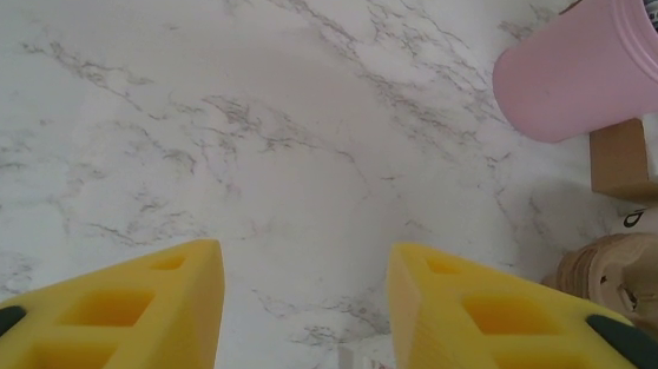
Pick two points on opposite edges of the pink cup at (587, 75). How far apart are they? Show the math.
Actual size ≈ 10.0 cm
Opposite edges: (562, 14), (607, 125)
Size in pixels = √((607 − 562)² + (125 − 14)²) = 120 px
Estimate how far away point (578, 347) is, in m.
0.057
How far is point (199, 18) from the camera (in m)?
0.388
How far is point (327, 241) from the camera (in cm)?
36.0
